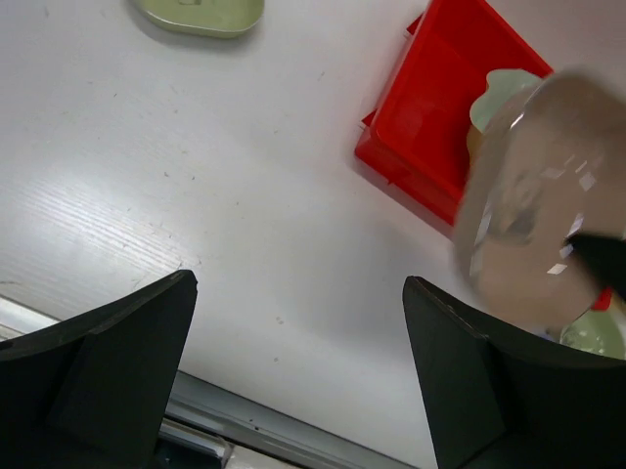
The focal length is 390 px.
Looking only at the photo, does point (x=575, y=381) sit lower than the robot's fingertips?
Yes.
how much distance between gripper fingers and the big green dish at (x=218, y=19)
38.4 cm.
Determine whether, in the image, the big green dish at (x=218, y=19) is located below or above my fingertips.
Above.
